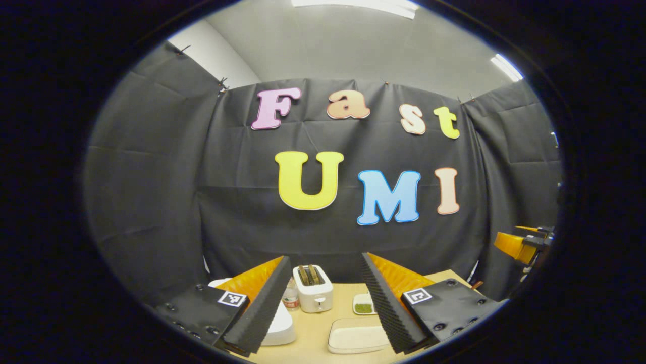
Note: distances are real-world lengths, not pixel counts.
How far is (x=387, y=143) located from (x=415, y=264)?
2.109ft

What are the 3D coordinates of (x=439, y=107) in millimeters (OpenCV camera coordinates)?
(663, -489, 634)

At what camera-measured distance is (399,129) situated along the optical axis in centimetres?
62.6

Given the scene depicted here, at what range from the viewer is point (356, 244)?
23.38 inches

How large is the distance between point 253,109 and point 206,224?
66.1 cm

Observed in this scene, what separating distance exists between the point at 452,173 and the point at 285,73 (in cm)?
233.1

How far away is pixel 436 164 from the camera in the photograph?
0.613m

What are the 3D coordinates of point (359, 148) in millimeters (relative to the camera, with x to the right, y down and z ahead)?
(150, -165, 632)

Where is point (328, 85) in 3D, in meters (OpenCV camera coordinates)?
(0.030, -0.559, 0.664)

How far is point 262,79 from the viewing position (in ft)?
6.114

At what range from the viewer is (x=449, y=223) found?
0.589m

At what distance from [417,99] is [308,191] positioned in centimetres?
79.5

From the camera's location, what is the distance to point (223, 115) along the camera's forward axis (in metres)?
0.654

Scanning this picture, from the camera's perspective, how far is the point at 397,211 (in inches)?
23.97

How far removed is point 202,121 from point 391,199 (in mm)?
1045

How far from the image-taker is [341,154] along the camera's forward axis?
630 millimetres

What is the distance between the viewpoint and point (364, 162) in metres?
0.625

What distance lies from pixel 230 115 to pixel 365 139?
2.203 ft
